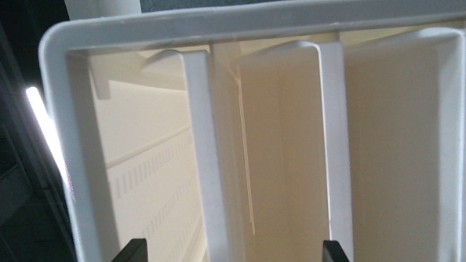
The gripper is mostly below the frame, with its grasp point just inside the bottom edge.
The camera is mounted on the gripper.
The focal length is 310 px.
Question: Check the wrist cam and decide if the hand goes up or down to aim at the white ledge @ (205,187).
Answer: up

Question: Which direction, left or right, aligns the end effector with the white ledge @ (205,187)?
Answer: left

